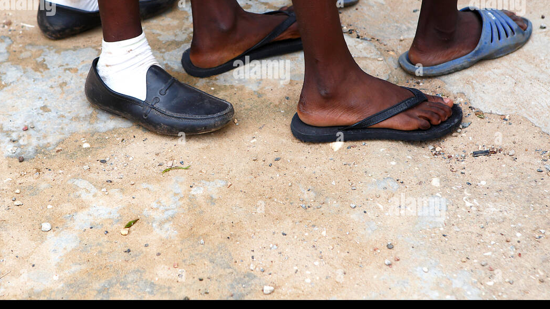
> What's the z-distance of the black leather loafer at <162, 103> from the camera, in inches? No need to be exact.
50 inches
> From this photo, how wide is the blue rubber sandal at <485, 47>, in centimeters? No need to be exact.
9 centimeters
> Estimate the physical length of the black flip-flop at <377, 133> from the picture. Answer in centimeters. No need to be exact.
25 centimeters
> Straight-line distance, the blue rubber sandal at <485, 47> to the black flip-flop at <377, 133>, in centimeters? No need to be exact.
28 centimeters
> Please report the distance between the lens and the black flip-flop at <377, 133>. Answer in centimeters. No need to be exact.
124 centimeters
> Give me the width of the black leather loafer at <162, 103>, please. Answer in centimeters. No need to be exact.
9 centimeters
